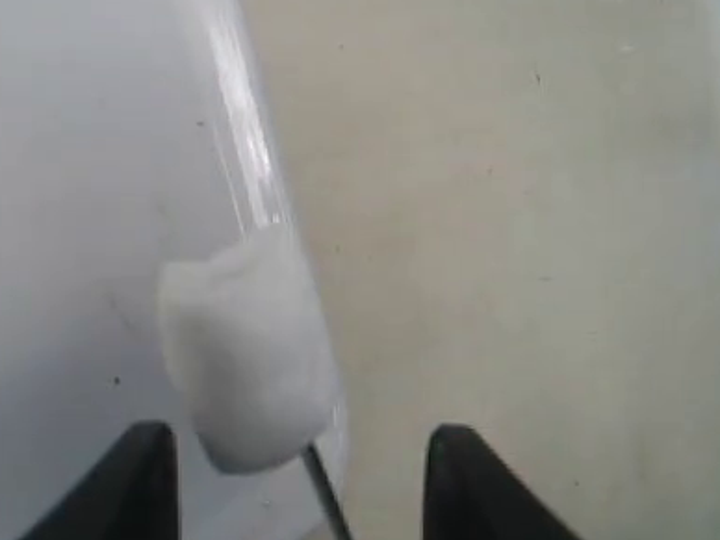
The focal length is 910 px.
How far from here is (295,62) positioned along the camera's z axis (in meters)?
0.31

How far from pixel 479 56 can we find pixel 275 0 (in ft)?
0.46

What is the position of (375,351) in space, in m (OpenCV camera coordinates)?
(0.005, 0.029, 0.326)

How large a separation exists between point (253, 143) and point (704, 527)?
1.320 feet

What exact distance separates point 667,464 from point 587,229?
142 millimetres

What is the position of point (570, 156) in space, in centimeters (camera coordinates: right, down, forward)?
(10.9, -5.9, 48.5)

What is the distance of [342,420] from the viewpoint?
295mm

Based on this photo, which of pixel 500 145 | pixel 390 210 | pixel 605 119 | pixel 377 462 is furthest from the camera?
pixel 605 119

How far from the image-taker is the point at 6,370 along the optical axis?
205mm

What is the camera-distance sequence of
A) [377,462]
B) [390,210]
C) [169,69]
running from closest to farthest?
[169,69] → [377,462] → [390,210]

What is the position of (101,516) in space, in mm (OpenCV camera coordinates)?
(-25, 24, 89)

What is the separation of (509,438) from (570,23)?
246mm

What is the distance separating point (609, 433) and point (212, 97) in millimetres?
291

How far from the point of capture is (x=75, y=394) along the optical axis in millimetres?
219

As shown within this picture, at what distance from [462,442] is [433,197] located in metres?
0.27

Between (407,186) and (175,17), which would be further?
(407,186)

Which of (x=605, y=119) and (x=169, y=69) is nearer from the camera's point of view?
(x=169, y=69)

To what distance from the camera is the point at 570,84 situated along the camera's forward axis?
499mm

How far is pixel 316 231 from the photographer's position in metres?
0.31

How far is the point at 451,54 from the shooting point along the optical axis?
1.319 ft

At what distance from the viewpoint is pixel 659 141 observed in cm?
59.6

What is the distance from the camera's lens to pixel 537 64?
0.47 m

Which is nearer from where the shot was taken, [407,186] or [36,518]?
[36,518]
